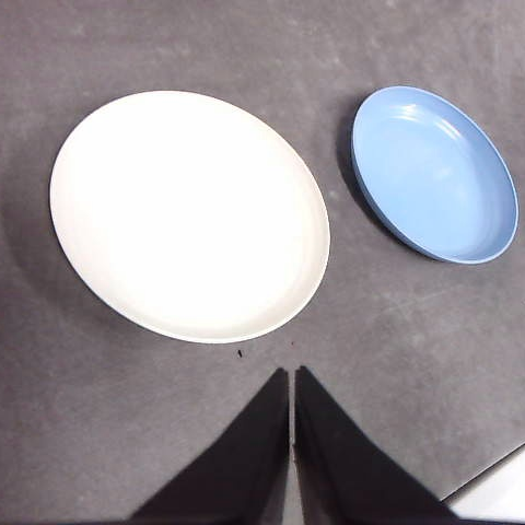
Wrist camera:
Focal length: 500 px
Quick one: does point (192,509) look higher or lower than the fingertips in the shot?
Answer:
lower
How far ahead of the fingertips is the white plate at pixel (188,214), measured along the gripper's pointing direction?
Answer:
roughly 25.5 centimetres
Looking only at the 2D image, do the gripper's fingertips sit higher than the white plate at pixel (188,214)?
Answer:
no
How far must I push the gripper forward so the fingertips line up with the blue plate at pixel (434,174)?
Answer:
roughly 41.2 centimetres
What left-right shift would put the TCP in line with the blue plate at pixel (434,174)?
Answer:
right by 14.7 centimetres
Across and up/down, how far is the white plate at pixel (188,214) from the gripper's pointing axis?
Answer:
left by 7.9 centimetres, down by 2.5 centimetres
